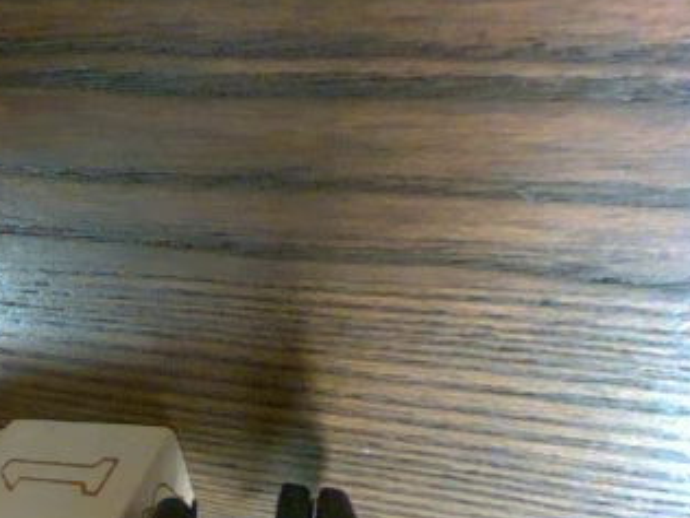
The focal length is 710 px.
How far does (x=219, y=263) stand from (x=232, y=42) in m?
0.027

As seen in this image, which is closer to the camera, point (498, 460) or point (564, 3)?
point (564, 3)

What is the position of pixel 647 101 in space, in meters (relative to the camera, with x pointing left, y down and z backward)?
(-0.028, -0.015, -0.074)

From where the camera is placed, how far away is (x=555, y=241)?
8.1cm

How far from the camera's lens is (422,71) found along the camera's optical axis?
7.5 centimetres

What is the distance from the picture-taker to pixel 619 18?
7.1cm

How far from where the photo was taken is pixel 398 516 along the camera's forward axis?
0.334 feet

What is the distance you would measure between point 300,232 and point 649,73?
0.038 metres

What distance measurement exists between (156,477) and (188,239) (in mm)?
35

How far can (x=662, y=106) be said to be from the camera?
0.242 ft

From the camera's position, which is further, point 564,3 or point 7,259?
point 7,259

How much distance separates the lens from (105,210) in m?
0.088

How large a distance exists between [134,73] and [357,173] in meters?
0.028

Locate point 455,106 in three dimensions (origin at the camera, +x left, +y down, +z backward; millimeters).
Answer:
(-11, -16, -76)

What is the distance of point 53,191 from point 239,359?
0.110 ft

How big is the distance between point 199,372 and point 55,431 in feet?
0.091

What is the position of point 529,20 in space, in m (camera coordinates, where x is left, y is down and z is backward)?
(-0.017, -0.022, -0.072)

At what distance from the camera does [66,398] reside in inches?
4.07

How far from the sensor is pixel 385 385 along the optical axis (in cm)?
9.3

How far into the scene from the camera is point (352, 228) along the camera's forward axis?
8.4cm
